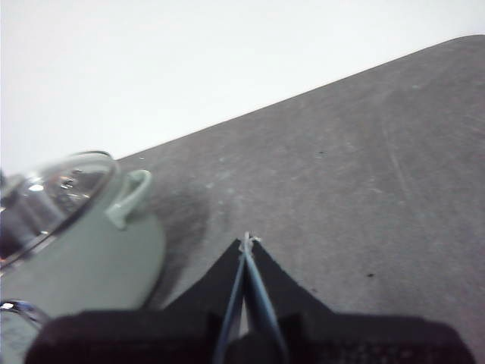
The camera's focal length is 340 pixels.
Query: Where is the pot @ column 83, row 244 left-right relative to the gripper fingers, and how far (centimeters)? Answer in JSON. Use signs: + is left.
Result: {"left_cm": 14.5}
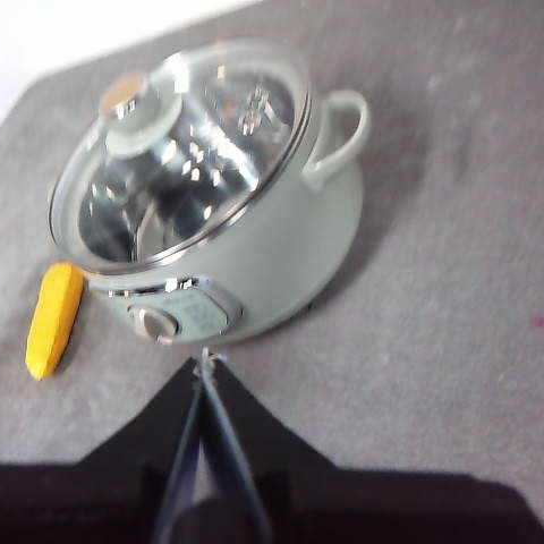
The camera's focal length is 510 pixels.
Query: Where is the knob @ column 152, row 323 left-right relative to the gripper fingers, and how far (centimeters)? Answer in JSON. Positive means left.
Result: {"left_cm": 4.0}
